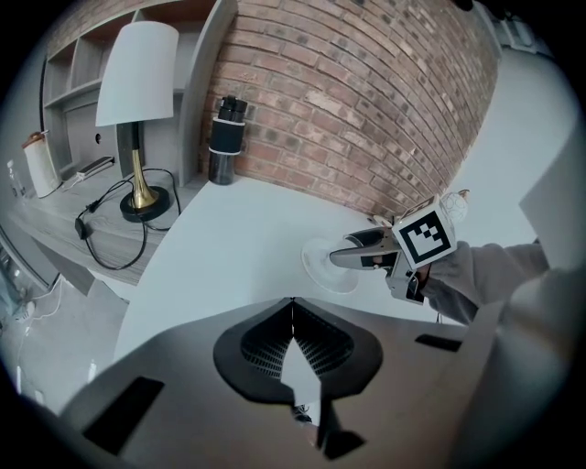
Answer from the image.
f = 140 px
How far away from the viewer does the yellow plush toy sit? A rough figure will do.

can't see any yellow plush toy

How much is the distance from the spot at pixel x=314, y=194 to the black flask at x=224, y=138? A rough figure will do.

about 40 centimetres

